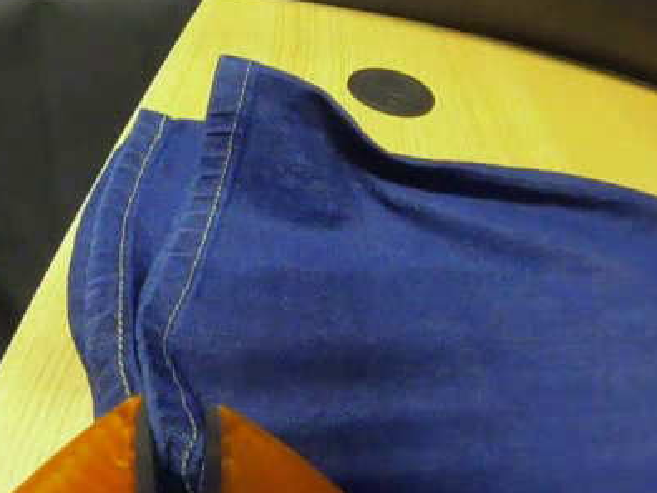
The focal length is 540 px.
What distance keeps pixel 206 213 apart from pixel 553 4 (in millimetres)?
215

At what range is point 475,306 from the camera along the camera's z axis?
12.8cm

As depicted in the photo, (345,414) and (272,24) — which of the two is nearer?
(345,414)

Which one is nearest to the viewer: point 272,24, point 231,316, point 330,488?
point 330,488

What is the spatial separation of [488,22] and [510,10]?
0.048 ft

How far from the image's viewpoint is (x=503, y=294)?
132mm

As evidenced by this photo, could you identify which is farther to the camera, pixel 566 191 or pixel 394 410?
pixel 566 191

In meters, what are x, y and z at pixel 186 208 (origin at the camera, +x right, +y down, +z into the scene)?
(-0.036, -0.011, 0.132)

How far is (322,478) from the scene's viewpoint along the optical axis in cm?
9.4

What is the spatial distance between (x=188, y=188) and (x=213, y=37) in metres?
0.117

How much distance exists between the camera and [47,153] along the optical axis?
316 millimetres

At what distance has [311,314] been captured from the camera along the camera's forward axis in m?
0.120

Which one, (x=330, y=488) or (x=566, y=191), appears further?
(x=566, y=191)

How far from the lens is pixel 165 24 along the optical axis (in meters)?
0.251

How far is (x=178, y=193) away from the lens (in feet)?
0.450

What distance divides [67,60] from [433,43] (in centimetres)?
20.8

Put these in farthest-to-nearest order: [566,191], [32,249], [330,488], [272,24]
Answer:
[32,249]
[272,24]
[566,191]
[330,488]

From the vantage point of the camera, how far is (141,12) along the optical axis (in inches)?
9.66

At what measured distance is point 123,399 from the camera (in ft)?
0.334

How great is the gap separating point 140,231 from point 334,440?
74 mm

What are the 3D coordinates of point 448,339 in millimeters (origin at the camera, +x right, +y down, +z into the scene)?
(29, 25, 122)

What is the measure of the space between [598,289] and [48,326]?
5.69 inches

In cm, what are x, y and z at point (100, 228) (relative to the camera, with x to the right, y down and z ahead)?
(-5.7, -0.5, 12.5)
